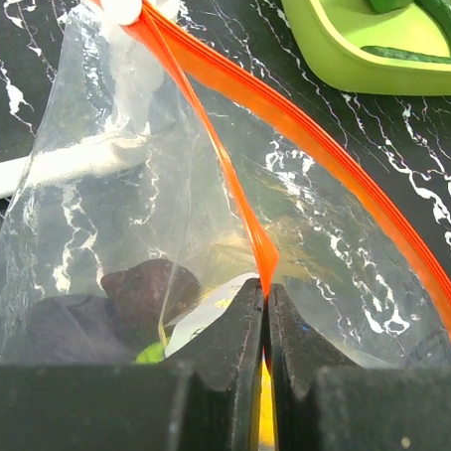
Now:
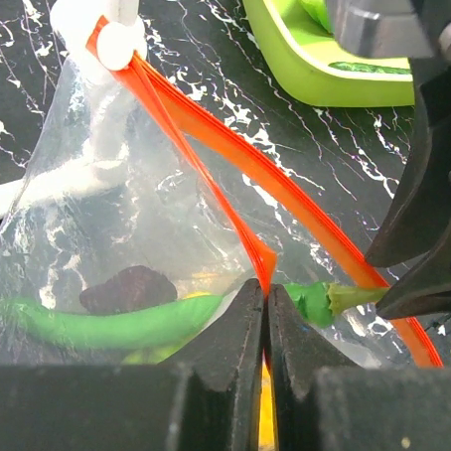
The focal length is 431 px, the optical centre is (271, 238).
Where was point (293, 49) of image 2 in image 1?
[327, 29]
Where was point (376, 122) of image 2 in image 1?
[406, 112]
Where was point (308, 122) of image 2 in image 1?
[335, 108]
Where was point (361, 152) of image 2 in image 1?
[387, 142]
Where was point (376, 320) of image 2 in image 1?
[393, 318]
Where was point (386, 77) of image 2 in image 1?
[420, 65]
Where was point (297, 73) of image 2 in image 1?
[328, 55]
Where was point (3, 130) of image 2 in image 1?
[22, 100]
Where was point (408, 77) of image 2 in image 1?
[442, 66]
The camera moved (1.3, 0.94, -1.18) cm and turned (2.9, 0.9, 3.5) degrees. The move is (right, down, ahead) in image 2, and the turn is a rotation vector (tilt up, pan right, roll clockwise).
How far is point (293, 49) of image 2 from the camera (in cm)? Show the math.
Match in image 1: (327, 29)
Lens distortion: small
With the camera's turn undone = (327, 29) rotated by (-2.9, -0.9, -3.5) degrees = (307, 53)
Disparity in x = 307 − 293 = 14 px
Pixels from centre = 307 − 271 = 36 px
Depth = (focal length × move right − pixels from centre × move ahead) / disparity = (431 × 1.3 − 36 × (-1.18)) / 14 = (560.3 − (-42.48)) / 14 = 602.78 / 14 = 43.1 cm
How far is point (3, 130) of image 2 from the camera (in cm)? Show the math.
Match in image 1: (22, 100)
Lens distortion: small
With the camera's turn undone = (22, 100) rotated by (-2.9, -0.9, -3.5) degrees = (9, 138)
Disparity in y = 138 − 130 = 8 px, too small to triangulate
Depth by eye ≈ 37.4 cm
